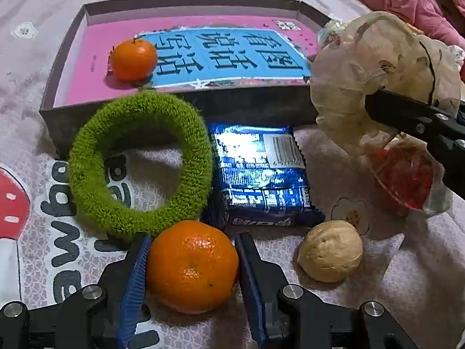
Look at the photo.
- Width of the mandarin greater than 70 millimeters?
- no
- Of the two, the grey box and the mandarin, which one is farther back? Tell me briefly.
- Probably the grey box.
